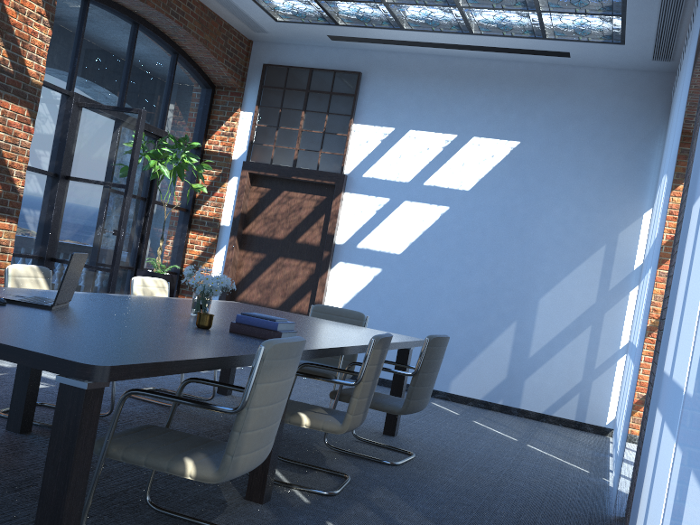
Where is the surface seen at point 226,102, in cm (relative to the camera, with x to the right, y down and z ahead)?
(-161, -208, 1039)

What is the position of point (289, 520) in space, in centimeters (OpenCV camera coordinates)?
(-29, 124, 383)

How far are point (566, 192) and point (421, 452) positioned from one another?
4180 mm

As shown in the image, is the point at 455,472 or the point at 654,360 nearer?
the point at 654,360

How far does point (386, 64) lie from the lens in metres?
9.81

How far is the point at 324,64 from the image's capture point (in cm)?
1006

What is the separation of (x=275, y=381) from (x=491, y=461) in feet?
11.6

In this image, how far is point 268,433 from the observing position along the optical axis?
3.25m

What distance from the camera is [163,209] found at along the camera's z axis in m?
9.88

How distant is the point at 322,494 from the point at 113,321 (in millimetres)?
1529

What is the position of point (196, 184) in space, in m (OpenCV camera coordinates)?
(-1.81, -0.92, 9.41)

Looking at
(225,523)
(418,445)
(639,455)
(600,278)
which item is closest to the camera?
(225,523)

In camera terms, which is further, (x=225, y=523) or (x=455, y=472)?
(x=455, y=472)

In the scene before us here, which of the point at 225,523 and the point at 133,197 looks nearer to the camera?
the point at 225,523

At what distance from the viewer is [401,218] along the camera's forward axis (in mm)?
9607

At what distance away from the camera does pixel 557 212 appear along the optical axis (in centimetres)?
905

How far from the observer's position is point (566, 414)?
8860mm

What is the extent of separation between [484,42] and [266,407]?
668cm

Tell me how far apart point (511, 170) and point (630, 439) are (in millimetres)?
3218

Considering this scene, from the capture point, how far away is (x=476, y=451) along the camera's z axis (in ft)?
21.3

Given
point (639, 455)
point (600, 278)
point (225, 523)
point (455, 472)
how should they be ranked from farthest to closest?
point (600, 278)
point (455, 472)
point (639, 455)
point (225, 523)

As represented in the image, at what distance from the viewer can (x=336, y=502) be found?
428 cm

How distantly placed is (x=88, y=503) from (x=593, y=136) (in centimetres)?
737
